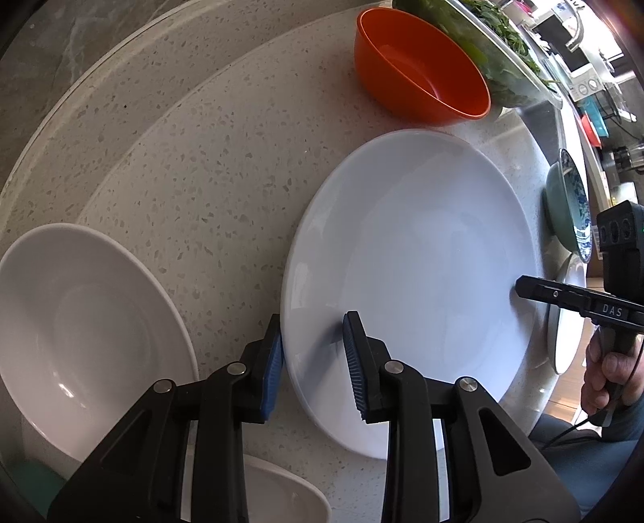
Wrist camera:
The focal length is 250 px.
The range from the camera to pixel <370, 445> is 0.110 metres.
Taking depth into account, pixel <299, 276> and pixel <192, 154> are 0.092 metres apart.
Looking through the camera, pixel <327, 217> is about 0.110 metres away.
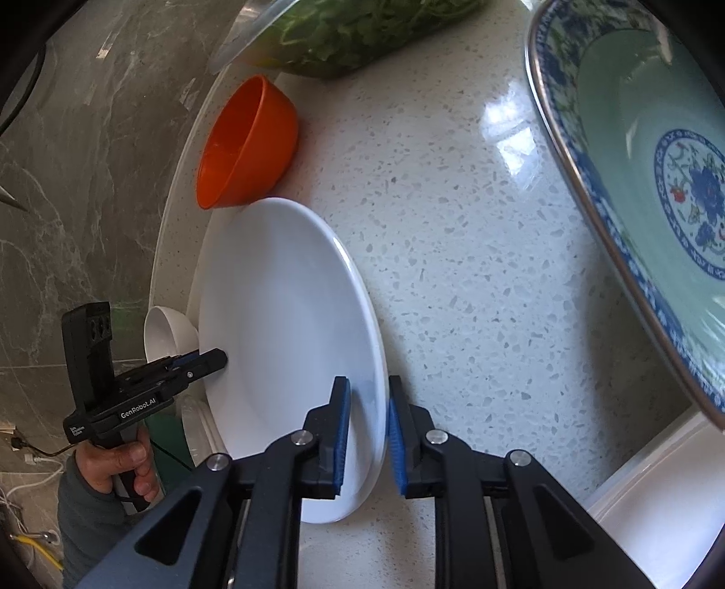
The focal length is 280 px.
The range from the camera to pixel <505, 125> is 0.095 metres.
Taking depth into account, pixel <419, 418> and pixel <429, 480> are 0.027 metres apart.
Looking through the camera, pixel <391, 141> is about 0.137 metres away.
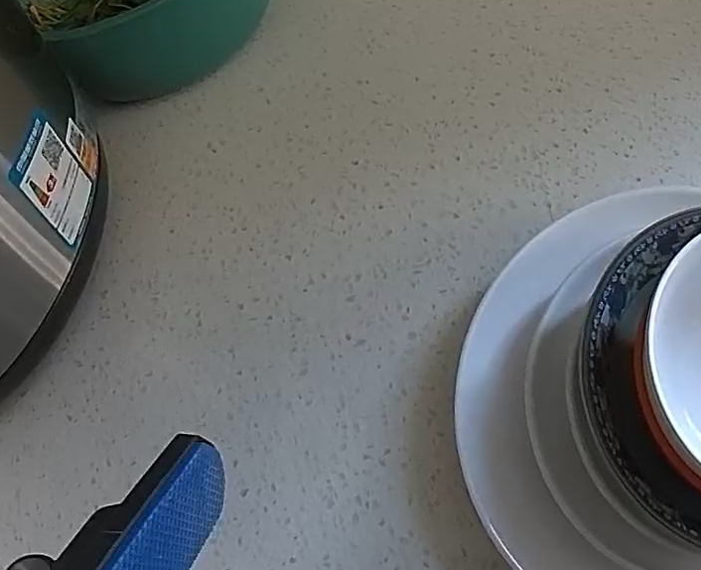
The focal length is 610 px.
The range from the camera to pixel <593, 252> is 0.239 metres.
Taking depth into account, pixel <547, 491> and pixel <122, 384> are 0.199 metres apart.
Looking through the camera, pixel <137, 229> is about 0.326 metres away.
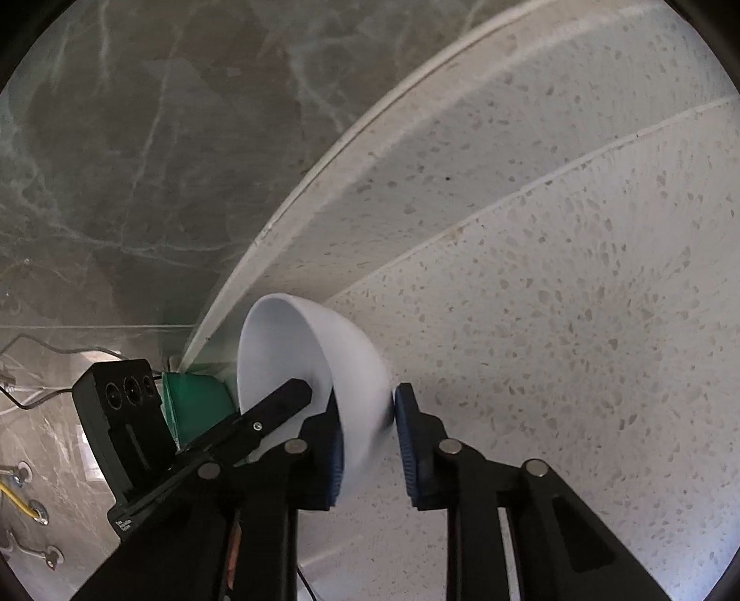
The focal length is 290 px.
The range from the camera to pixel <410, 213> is 0.102 metres.
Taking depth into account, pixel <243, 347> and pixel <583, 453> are 0.181 metres apart.
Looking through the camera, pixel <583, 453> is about 0.073 metres away.
